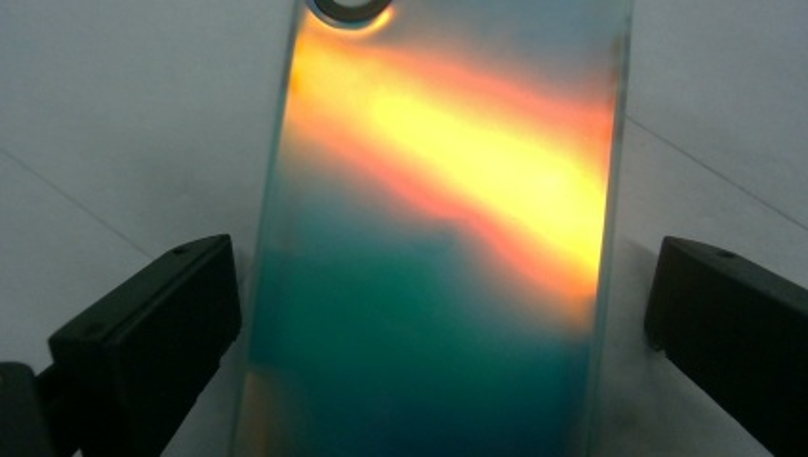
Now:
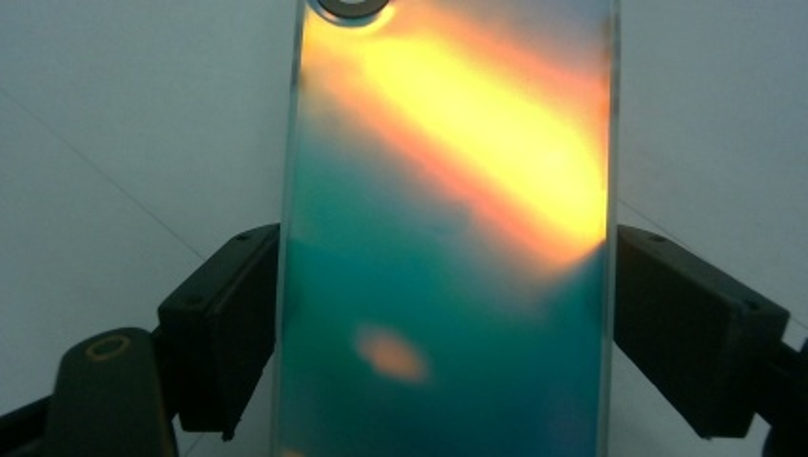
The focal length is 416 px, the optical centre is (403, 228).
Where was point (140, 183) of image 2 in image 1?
[27, 142]
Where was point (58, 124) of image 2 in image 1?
out of view
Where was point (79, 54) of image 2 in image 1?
out of view
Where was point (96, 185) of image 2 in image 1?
out of view
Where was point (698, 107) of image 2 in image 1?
out of view
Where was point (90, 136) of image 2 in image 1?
out of view
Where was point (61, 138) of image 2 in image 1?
out of view
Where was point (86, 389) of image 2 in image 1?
on the gripper
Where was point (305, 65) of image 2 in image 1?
moved
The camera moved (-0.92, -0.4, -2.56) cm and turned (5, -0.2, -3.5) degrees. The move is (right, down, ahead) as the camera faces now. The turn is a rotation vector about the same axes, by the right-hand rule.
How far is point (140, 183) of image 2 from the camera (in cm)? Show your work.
Match in image 1: (27, 142)
Lens distortion: small
Corrected for the turn = (27, 142) rotated by (-5, 0.2, 3.5) degrees = (40, 157)
Shift in x = 40 - 140 = -100 px
Pixels from centre = 40 - 403 = -363 px
Depth = (focal length * move right - pixels from centre * move ahead) / shift = (416 * (-0.92) - (-363) * (-2.56)) / (-100) = (-382.72 - 929.28) / (-100) = -1312 / (-100) = 13.1 cm
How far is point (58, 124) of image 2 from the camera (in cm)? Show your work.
Match in image 1: out of view, so can't triangulate
Estimated depth ≈ 13.6 cm
